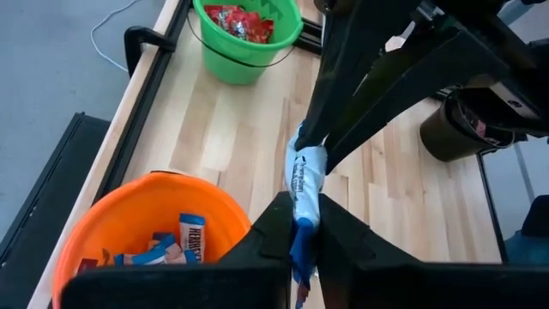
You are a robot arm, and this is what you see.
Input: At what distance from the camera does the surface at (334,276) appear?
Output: 7.0 cm
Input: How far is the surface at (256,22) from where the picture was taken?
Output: 46.5 cm
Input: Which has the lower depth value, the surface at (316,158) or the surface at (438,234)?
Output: the surface at (316,158)
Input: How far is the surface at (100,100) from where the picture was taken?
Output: 125.1 cm
